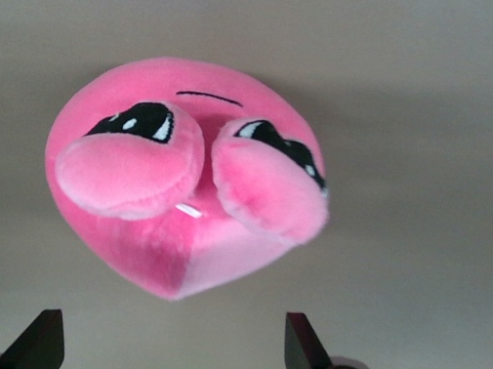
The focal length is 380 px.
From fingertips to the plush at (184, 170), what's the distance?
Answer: It's 67 mm.
